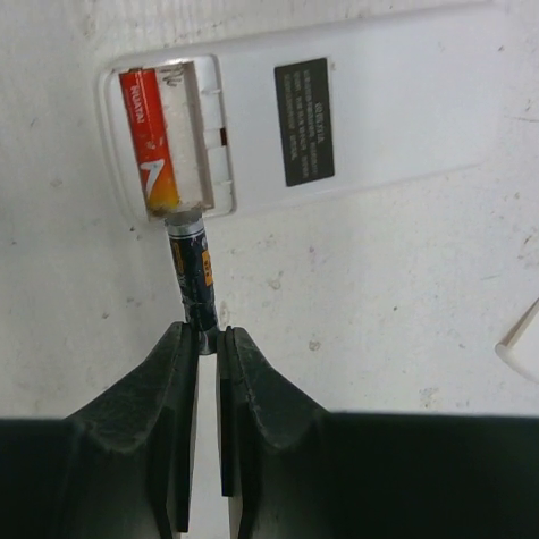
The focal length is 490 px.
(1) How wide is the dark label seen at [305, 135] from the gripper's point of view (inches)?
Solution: about 0.6 in
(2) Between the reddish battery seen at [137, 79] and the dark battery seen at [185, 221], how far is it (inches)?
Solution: about 1.8 in
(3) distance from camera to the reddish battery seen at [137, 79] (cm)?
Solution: about 14.0 cm
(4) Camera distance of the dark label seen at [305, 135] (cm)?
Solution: about 15.4 cm
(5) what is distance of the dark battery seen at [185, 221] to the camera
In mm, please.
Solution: about 127 mm
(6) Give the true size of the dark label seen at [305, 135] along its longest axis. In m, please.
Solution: about 0.036 m
